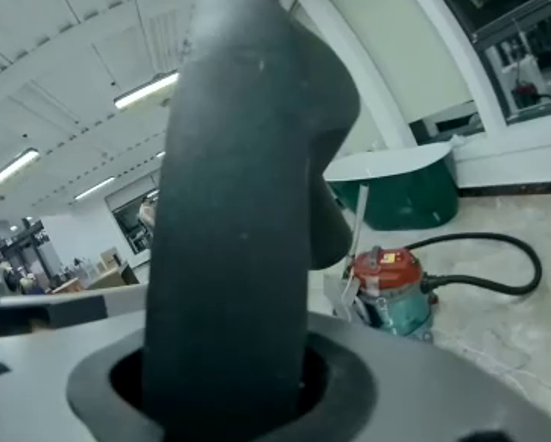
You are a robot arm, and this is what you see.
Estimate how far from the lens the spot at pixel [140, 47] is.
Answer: 1.77 metres
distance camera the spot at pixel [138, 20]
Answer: 1.25 metres
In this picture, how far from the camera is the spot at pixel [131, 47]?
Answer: 1.69 metres
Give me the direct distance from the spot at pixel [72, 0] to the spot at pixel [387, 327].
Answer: 2.88 metres
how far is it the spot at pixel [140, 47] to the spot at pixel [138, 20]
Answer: 0.65 metres
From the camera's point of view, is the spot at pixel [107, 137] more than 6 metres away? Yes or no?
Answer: No
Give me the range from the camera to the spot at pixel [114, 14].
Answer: 1.13 metres
